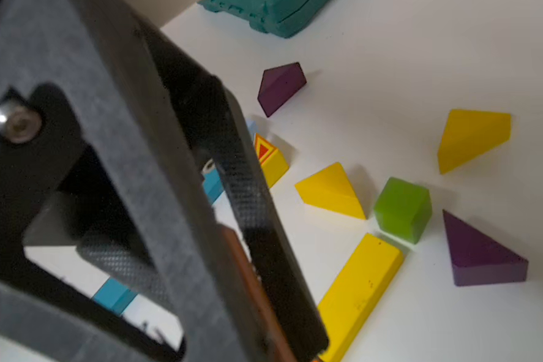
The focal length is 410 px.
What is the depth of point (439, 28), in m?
0.414
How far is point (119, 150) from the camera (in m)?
0.069
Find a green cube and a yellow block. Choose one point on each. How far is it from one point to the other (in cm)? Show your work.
Green cube: pixel (405, 203), depth ≈ 29.7 cm
Yellow block: pixel (365, 277), depth ≈ 29.7 cm
Offset in the image plane ≈ 5.8 cm
Depth offset = 29.7 - 29.7 = 0.0 cm
Distance = √(offset in the image plane² + depth offset²) = √(5.8² + 0.0²) = 5.8 cm
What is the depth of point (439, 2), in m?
0.434
